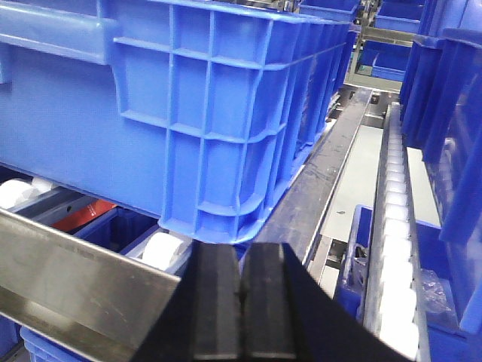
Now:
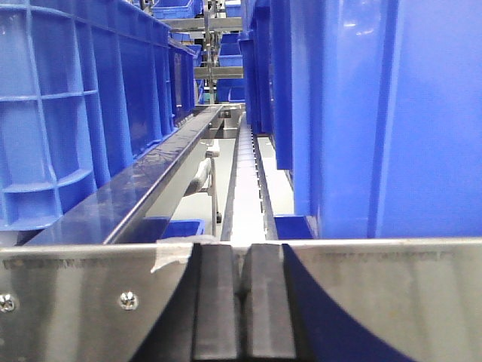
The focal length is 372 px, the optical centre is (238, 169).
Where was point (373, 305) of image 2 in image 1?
out of view
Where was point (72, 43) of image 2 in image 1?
[281, 86]
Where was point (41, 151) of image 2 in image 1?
[234, 183]
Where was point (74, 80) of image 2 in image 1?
[273, 120]
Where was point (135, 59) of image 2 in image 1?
[317, 69]
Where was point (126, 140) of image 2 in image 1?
[289, 155]
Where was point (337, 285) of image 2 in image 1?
out of view
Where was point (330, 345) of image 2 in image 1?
on the gripper
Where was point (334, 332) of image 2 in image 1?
on the gripper
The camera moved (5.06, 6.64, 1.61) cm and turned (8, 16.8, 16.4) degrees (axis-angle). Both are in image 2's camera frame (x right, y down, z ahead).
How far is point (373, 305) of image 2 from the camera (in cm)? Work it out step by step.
Same point in image 1: out of view, so can't triangulate
Depth ≈ 12.8 cm
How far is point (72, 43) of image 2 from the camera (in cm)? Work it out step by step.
Same point in image 1: (281, 86)
Lens distortion: small
Corrected for the turn = (281, 86) rotated by (-8, -16.8, -16.4) degrees = (155, 145)
Disparity in y = 145 - 43 = 102 px
Pixels from centre = 145 - 169 = -24 px
Depth = (focal length * move down - pixels from centre * move ahead) / disparity = (372 * 6.64 - (-24) * 1.61) / 102 = (2470.08 - (-38.64)) / 102 = 2508.72 / 102 = 24.6 cm
